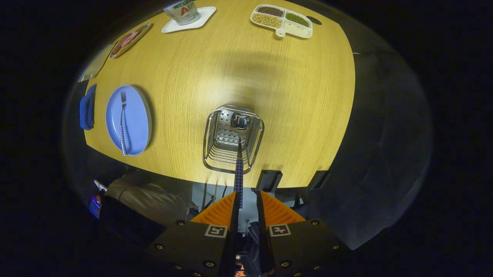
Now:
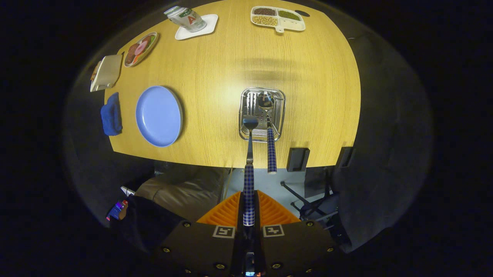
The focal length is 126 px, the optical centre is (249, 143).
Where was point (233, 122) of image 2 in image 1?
[202, 136]
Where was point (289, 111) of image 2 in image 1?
[267, 132]
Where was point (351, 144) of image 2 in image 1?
[326, 169]
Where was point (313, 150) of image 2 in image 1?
[286, 173]
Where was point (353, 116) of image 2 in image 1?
[336, 140]
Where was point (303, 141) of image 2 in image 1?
[277, 164]
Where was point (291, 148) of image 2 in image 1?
[263, 170]
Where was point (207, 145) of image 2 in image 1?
[172, 157]
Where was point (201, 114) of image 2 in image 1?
[167, 123]
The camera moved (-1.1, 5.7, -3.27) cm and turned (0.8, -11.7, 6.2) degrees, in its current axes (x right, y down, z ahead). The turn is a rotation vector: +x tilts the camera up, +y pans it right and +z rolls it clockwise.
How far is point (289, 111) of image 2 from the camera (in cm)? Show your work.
Match in image 1: (267, 132)
Lens distortion: too large to triangulate
Depth by eye ≈ 28.9 cm
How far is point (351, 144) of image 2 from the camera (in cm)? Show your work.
Match in image 1: (326, 169)
Lens distortion: too large to triangulate
Depth by eye ≈ 31.3 cm
